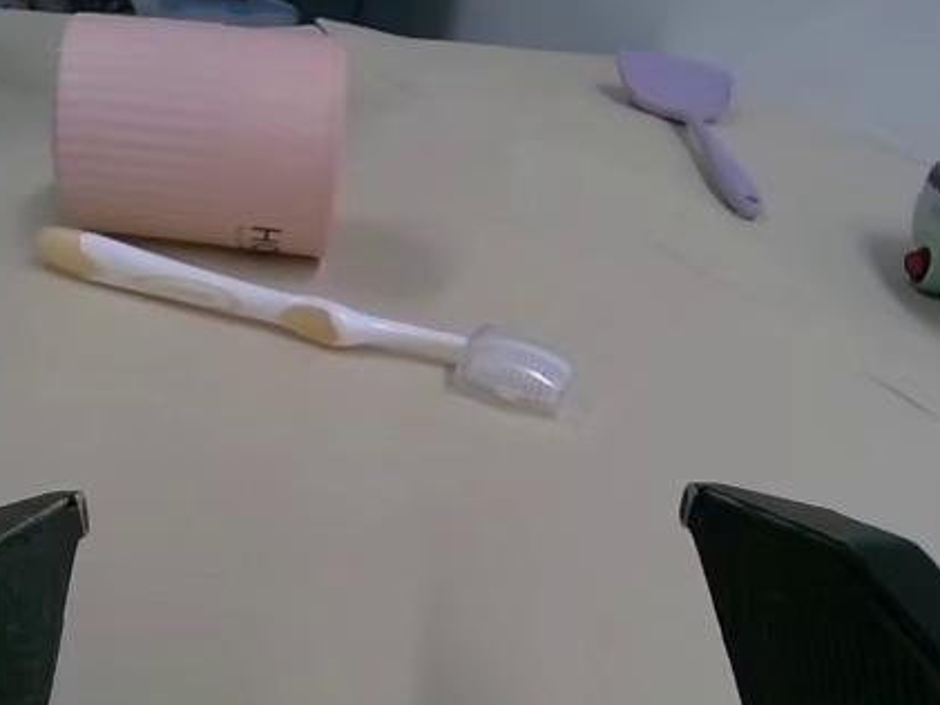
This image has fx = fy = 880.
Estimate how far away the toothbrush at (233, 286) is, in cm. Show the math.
Real size ≈ 18.1 cm
Opposite edges: (43, 230), (565, 385)
Size in pixels = √((565 - 43)² + (385 - 230)²) = 545 px
Distance = focal length × real size / size in pixels = 880 × 18.1 / 545 = 29.2 cm
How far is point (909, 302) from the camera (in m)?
0.404
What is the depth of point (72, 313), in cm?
28.5
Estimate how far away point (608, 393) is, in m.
0.290
